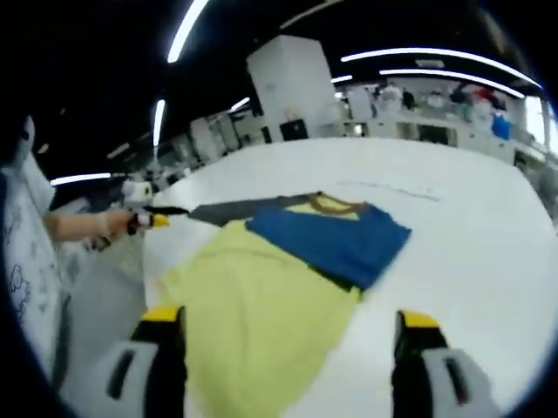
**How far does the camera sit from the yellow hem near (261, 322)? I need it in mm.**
Approx. 203 millimeters.

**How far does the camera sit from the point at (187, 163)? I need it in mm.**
Approx. 4620 millimeters.

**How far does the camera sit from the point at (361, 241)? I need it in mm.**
Approx. 272 millimeters.

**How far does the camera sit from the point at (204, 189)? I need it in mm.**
Approx. 848 millimeters.

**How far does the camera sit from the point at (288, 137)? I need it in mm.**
Approx. 2546 millimeters.

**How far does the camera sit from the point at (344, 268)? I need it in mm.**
Approx. 232 millimeters.

